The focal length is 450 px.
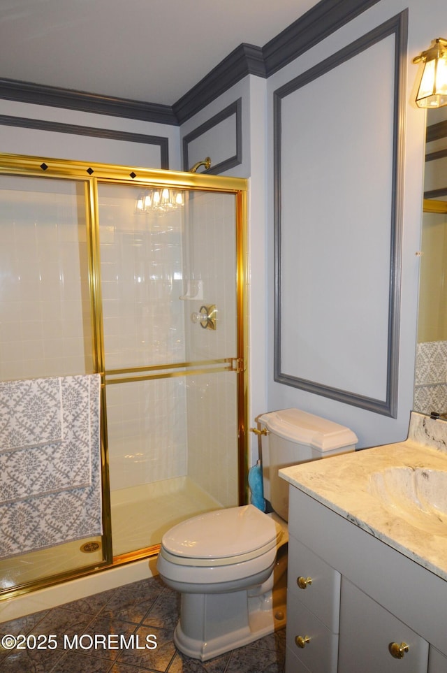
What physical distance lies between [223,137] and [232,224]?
523 mm

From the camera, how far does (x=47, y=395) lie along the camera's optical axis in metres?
1.85

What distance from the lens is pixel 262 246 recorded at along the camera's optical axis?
2.36 m

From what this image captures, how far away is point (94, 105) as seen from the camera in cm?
267

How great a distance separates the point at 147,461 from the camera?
287cm

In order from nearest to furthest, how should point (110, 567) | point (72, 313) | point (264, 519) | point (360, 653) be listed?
point (360, 653), point (264, 519), point (110, 567), point (72, 313)

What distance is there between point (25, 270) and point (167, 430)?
1287 millimetres

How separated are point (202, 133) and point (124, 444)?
6.39ft

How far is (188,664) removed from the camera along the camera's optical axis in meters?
1.69

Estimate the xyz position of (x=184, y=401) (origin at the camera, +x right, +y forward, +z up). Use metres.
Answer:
(-0.25, 2.86, -0.41)

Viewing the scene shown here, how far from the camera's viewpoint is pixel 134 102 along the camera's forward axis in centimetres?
273

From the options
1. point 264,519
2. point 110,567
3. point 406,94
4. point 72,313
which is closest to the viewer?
point 406,94

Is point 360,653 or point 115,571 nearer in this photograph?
point 360,653

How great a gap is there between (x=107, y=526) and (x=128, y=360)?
0.98m

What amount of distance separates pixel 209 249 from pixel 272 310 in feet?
1.67

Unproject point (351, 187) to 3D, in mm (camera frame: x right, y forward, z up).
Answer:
(507, 1785, 588)

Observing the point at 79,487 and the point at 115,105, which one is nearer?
the point at 79,487

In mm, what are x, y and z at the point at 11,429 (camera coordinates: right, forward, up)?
(-847, 1805, -371)

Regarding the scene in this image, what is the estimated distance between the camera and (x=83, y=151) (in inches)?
107

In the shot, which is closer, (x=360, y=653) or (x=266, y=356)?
(x=360, y=653)

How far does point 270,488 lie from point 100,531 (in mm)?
800

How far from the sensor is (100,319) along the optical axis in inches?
78.2

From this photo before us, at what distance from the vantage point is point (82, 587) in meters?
2.05
